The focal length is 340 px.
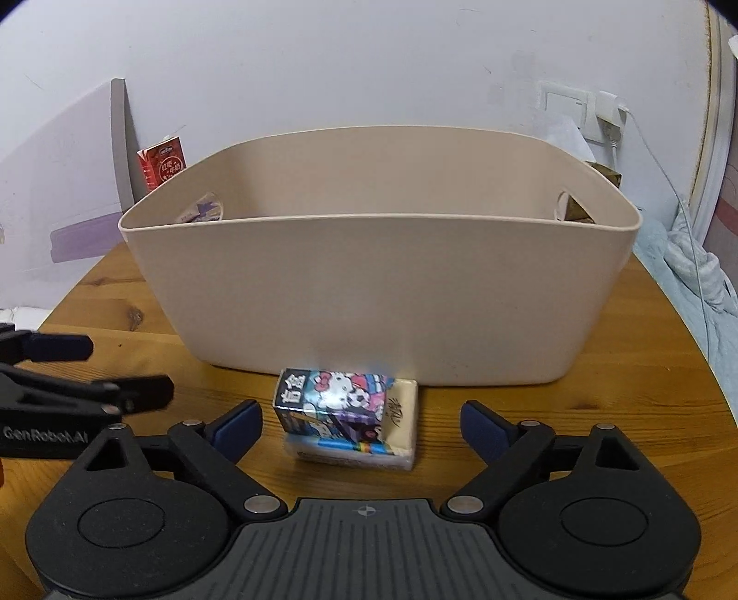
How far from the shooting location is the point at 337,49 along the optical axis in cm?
41.6

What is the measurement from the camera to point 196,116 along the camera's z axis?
1.653 ft

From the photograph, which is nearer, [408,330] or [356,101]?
[408,330]

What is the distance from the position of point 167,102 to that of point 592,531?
768mm

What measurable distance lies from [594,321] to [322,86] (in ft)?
1.741

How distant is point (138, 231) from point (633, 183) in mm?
737

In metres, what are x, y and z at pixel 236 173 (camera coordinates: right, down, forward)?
(-0.121, -0.140, 0.284)

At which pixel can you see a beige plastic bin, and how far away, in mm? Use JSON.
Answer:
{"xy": [382, 295], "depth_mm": 146}

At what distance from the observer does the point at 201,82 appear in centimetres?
45.8

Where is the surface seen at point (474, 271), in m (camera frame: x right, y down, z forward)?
(0.043, -0.021, 0.132)

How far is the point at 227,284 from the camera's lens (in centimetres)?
15.4

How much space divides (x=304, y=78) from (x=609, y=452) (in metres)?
0.605

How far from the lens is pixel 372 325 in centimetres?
16.2

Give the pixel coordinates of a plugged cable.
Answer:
(604, 115)

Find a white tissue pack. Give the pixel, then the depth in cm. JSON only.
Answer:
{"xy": [396, 439], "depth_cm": 16.0}

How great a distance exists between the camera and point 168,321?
0.273m

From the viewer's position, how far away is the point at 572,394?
192mm

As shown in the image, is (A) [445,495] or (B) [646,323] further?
(B) [646,323]

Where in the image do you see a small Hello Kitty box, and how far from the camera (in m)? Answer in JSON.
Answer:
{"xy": [331, 399], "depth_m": 0.151}

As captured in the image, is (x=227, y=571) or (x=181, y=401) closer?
(x=227, y=571)

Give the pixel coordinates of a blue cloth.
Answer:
[691,273]

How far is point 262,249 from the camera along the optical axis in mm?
135
